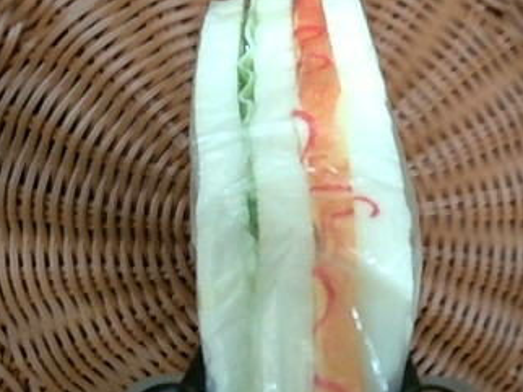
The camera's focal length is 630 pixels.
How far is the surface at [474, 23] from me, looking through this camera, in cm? approx. 21.2 cm
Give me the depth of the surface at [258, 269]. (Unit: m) approx. 0.136 m
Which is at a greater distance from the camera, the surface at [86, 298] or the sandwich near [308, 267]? the surface at [86, 298]
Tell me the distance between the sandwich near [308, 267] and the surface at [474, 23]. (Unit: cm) approx. 12.7 cm
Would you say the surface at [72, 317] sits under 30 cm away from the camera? yes
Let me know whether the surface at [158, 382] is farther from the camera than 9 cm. yes
